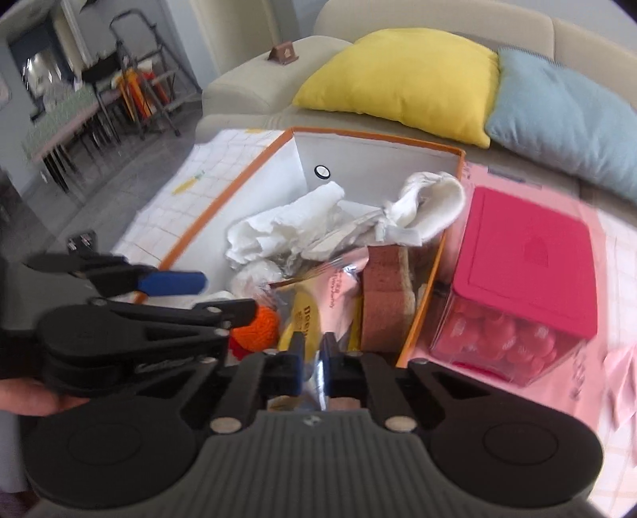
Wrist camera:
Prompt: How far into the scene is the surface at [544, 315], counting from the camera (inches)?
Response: 5.8 inches

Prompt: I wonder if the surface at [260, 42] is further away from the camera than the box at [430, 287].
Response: yes

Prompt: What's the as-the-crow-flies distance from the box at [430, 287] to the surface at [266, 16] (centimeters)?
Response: 303.5 centimeters

